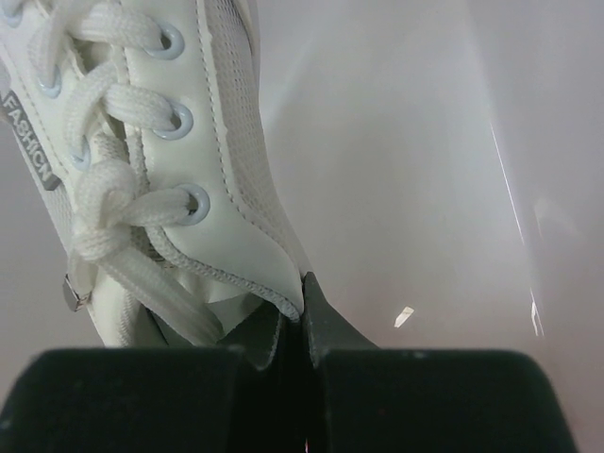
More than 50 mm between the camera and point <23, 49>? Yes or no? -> Yes.
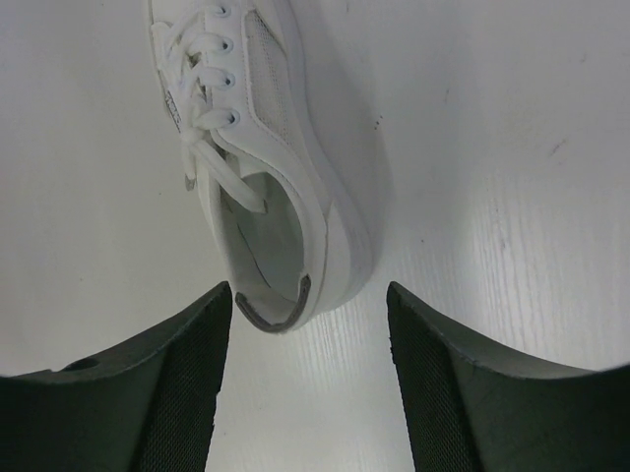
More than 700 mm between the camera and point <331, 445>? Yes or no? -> No.
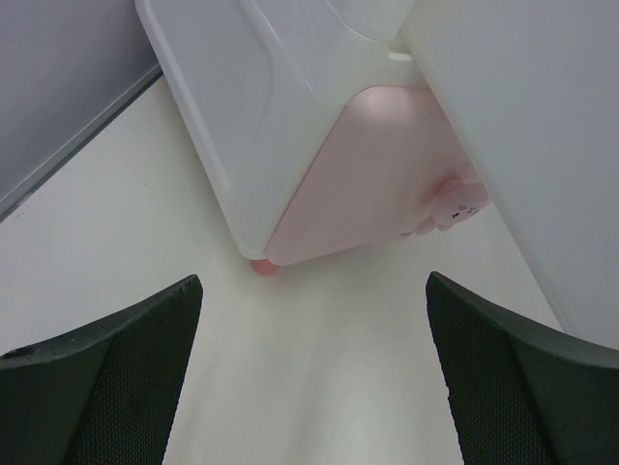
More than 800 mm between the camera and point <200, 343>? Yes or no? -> No.
